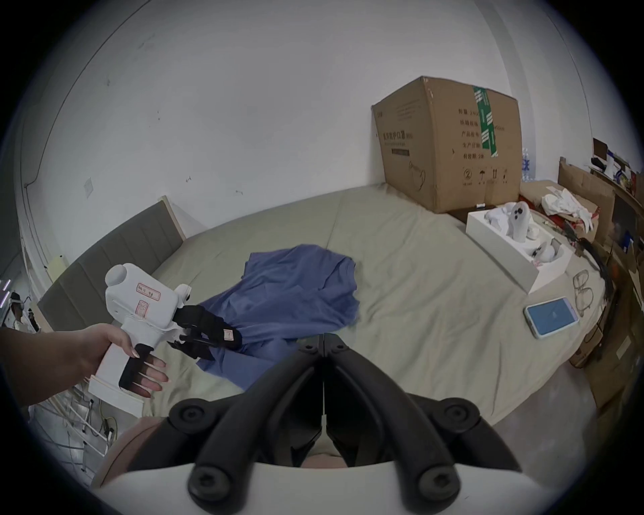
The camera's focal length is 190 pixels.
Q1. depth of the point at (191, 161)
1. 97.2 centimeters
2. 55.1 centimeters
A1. 1. 97.2 centimeters

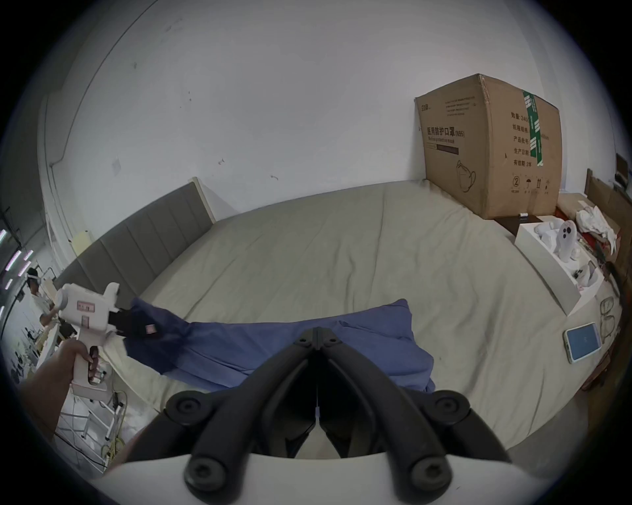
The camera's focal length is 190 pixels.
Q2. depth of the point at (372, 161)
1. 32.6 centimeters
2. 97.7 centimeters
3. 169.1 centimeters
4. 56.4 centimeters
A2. 2. 97.7 centimeters

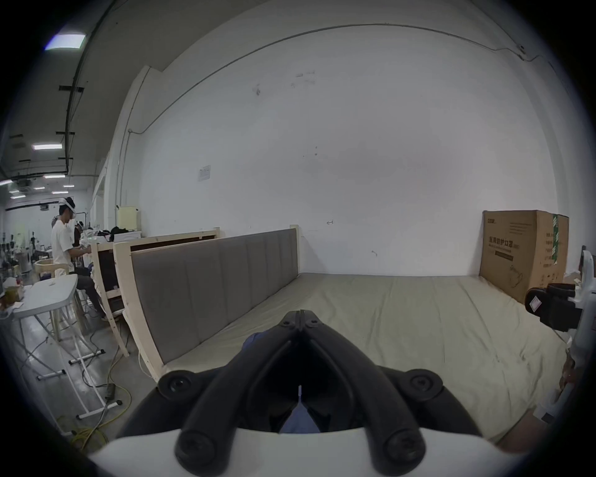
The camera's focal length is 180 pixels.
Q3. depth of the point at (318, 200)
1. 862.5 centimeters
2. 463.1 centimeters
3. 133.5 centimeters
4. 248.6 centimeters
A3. 3. 133.5 centimeters

